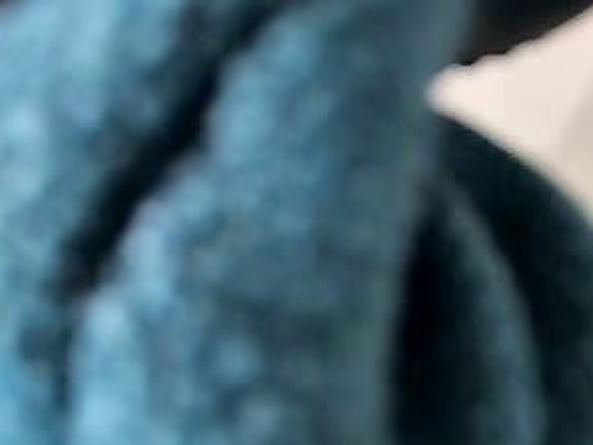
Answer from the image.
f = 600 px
What distance separates pixel 162,290 from the camera?
Options: 9.6 centimeters | 1.3 centimeters | 2.5 centimeters | 4.9 centimeters
4.9 centimeters
Give me the range from the camera to pixel 26,212.
Options: 0.5 centimeters | 1.0 centimeters | 2.1 centimeters | 4.7 centimeters
4.7 centimeters
What's the camera's distance to pixel 340,442?
Options: 9.6 centimeters | 5.3 centimeters | 1.6 centimeters | 2.9 centimeters
5.3 centimeters
Depth reading at pixel 18,170?
Options: 2.6 centimeters | 4.7 centimeters | 8.4 centimeters
4.7 centimeters
What's the 3D distance pixel 26,212 to pixel 76,328?
1.0 centimeters
